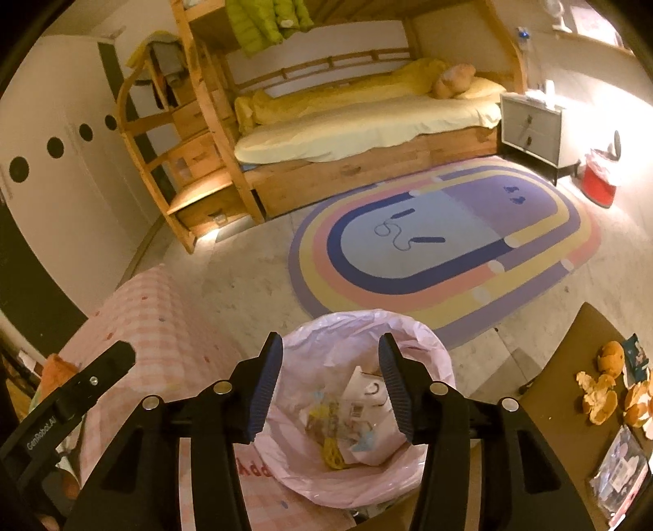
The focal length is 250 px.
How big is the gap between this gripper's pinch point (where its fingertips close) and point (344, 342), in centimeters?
28.7

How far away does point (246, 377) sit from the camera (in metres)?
0.08

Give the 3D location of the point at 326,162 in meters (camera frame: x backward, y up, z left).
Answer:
(-1.098, 0.546, 0.015)

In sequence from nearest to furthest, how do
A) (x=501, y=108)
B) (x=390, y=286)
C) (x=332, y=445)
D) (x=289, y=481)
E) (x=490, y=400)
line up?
1. (x=289, y=481)
2. (x=332, y=445)
3. (x=490, y=400)
4. (x=390, y=286)
5. (x=501, y=108)

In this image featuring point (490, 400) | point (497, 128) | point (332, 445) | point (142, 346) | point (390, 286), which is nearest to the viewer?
point (142, 346)

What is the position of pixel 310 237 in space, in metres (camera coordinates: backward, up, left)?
(-1.037, 0.170, 0.079)

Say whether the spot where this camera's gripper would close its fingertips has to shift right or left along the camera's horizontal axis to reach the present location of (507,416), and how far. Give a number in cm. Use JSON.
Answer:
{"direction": "right", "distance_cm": 5.8}

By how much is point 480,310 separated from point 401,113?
3.443 ft

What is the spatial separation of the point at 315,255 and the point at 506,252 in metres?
0.70

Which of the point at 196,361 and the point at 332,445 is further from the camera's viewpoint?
the point at 332,445

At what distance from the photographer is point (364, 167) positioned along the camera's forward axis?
115.2cm

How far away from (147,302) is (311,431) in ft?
1.14

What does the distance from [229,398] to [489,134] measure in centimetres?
170.4

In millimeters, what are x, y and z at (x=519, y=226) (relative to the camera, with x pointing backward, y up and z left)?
(-761, 200, -739)

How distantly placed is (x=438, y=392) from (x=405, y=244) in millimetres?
829

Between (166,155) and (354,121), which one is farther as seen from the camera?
(166,155)

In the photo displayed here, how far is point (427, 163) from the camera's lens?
1.19 metres

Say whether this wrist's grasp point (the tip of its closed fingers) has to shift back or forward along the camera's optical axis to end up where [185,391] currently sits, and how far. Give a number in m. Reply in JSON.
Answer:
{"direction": "forward", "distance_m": 0.095}

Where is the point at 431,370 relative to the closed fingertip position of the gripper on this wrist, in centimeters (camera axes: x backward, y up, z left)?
(-15.6, -7.9, -12.7)

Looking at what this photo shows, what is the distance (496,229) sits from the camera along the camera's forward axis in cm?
78.9

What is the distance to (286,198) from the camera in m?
1.18

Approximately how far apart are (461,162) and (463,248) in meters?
0.78

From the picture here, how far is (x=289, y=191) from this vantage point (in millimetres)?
1159

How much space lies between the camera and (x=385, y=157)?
1131 millimetres

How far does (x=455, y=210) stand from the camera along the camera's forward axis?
3.023ft

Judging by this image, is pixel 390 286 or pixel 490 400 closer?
pixel 490 400

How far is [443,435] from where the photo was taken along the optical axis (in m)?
0.06
